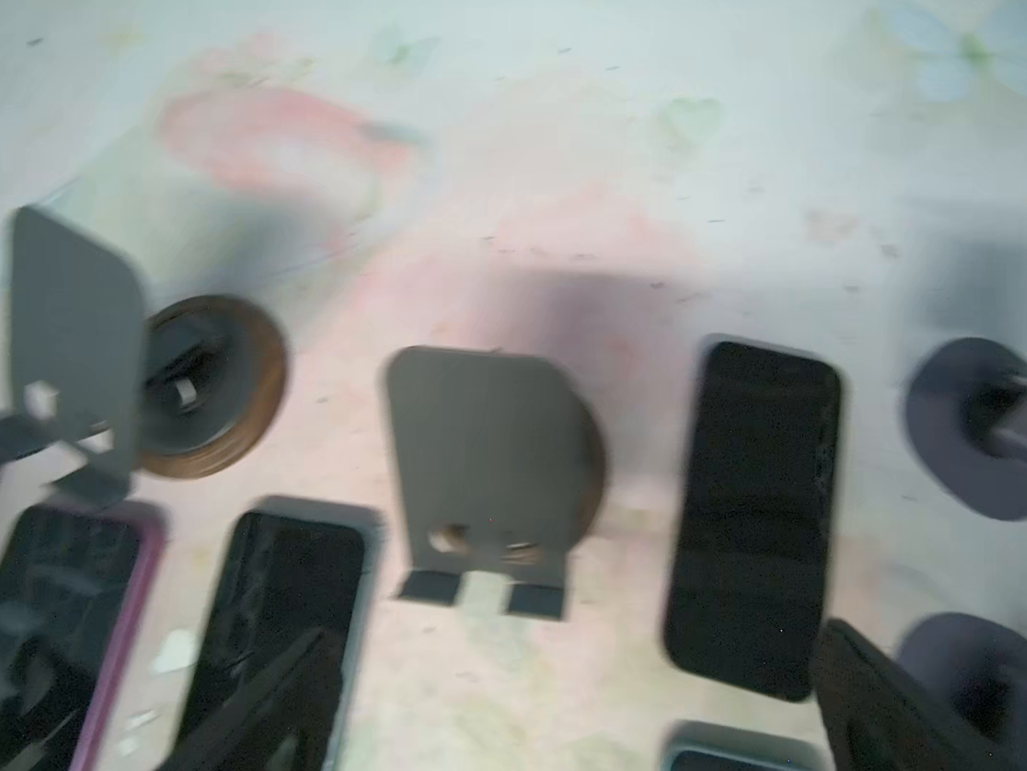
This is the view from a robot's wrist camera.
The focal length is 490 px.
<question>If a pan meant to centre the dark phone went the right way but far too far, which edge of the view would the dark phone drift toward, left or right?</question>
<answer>left</answer>
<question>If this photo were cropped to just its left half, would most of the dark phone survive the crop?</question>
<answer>no</answer>
